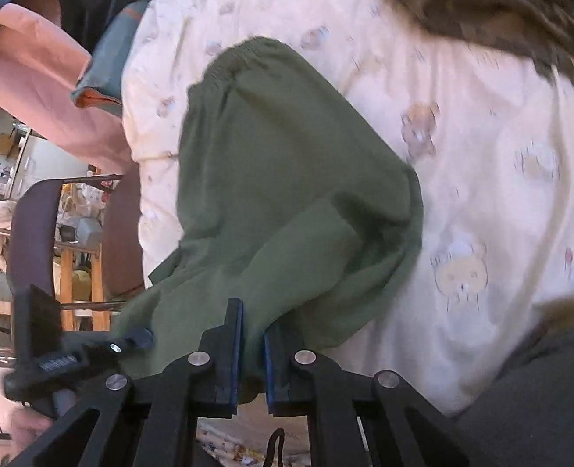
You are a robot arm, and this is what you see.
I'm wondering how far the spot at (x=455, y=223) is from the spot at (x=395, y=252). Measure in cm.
approximately 6.3 cm

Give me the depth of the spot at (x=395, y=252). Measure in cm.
approximately 20.7 cm

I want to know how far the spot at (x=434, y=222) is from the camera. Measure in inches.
approximately 8.4 in

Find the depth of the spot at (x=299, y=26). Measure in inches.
approximately 13.9 in

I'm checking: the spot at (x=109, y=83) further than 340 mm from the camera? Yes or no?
yes

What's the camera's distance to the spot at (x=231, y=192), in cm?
approximately 29.6 cm

